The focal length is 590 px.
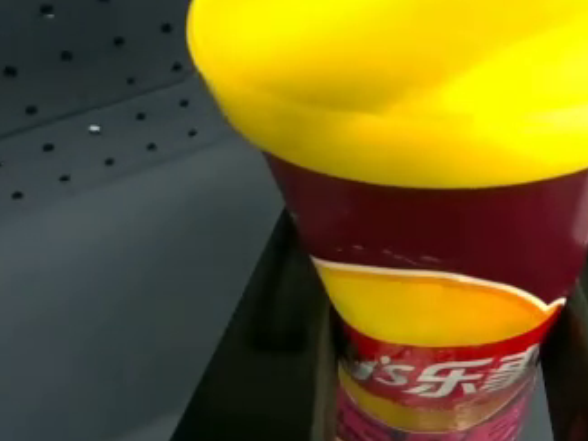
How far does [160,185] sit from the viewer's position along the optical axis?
353mm

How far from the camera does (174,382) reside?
268 millimetres

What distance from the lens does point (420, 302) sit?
73mm

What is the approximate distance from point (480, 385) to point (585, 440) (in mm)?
18

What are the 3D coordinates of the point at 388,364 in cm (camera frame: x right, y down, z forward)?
(1.4, 2.1, 8.6)

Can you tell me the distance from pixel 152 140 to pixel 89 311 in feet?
0.364

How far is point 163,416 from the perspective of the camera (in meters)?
0.258

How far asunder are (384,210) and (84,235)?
0.294m

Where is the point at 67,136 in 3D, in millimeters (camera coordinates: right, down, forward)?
(-119, -45, 335)

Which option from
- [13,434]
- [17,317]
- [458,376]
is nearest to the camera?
[458,376]

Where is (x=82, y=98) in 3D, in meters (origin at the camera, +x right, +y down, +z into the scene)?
(-0.109, -0.064, 0.325)

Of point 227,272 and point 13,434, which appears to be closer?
point 13,434

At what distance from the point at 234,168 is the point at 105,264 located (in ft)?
0.293

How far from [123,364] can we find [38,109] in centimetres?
13.9

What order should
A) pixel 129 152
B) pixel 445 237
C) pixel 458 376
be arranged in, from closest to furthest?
pixel 445 237, pixel 458 376, pixel 129 152

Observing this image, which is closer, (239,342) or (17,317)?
(239,342)

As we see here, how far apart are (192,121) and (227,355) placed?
29.7 centimetres

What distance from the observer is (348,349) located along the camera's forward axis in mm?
90

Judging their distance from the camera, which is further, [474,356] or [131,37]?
[131,37]

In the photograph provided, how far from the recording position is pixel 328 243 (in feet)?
0.236

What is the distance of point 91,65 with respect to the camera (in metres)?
0.314

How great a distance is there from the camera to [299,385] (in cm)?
7.4

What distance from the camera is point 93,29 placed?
30.1cm
